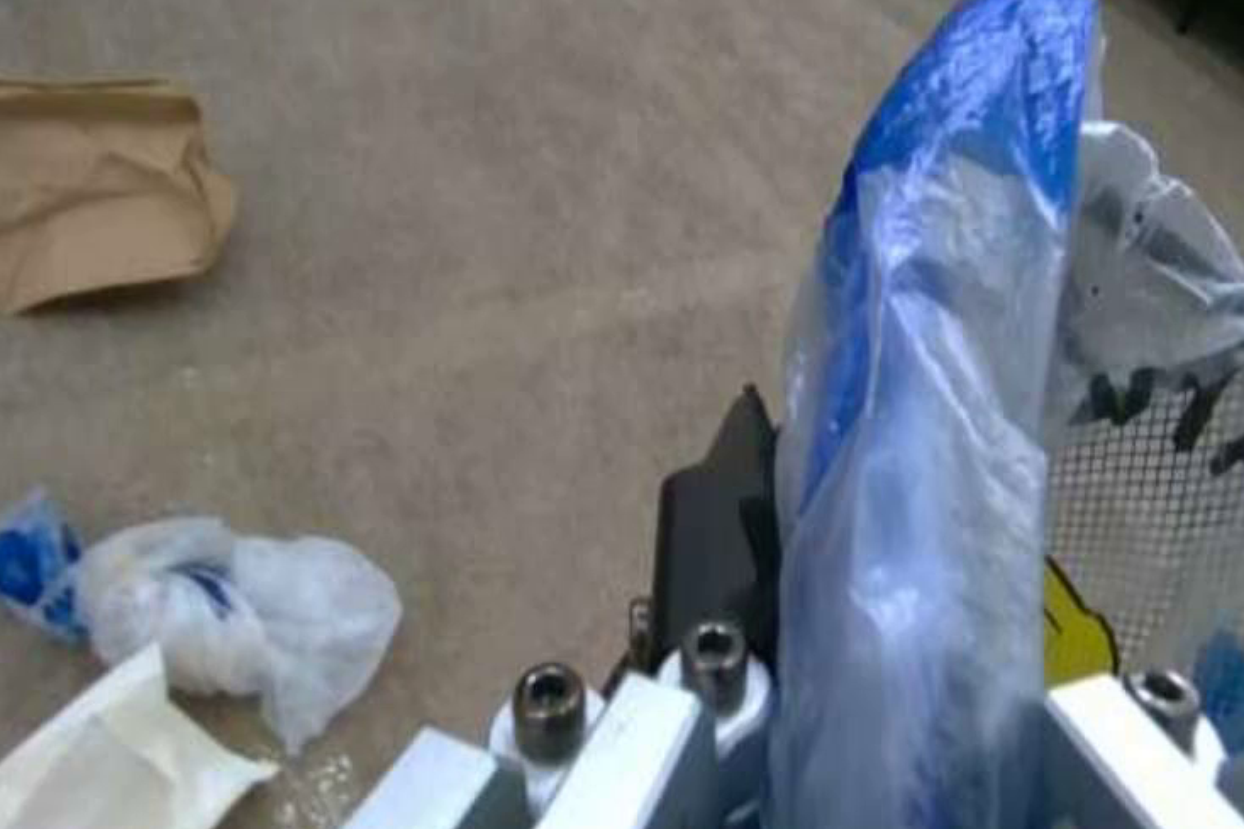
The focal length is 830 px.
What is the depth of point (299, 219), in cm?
61.9
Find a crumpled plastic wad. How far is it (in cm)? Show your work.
Pixel: (238, 612)
Edges: (17, 504), (373, 674)
Size in pixels = √((373 - 17)² + (674 - 504)²) = 395 px
True size ≈ 18.3 cm
Depth = focal length · true size / size in pixels = 830 · 18.3 / 395 = 38.5 cm
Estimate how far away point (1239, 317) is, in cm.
17.4
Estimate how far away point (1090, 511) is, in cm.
20.2
